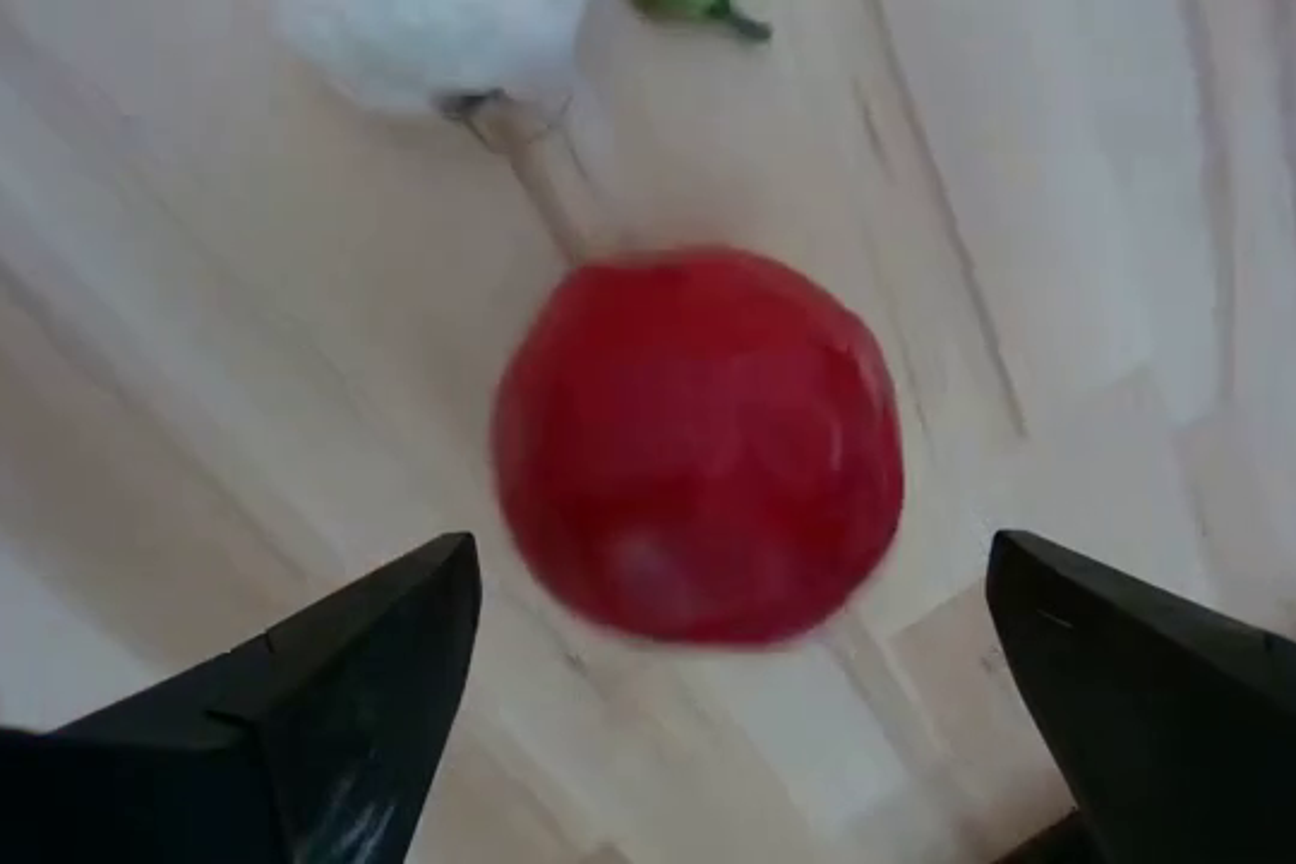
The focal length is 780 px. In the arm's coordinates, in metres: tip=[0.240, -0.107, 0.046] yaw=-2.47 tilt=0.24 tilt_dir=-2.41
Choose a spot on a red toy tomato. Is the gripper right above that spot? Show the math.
Red toy tomato: at (697, 464)
Spot straight below the gripper: (738, 570)
Offset right in the picture: about -0.005 m
Offset up in the picture: about 0.016 m
Picture right, in the arm's axes = (cos(yaw), sin(yaw)) = (cos(-2.47), sin(-2.47)) = (-0.783, -0.622)
Picture up, in the arm's axes = (-sin(yaw), cos(yaw)) = (0.622, -0.783)
Move = offset right * picture right + offset up * picture up = -0.005 * (-0.783, -0.622) + 0.016 * (0.622, -0.783) = (0.014, -0.009) m
Goal = tip + move = (0.240, -0.107) + (0.014, -0.009) = (0.254, -0.116) m
Length of the move = sqrt(0.014^2 + (-0.009)^2) = 0.017 m
Lined up (within 0.02 m)? 0.017 < 0.02, so yes
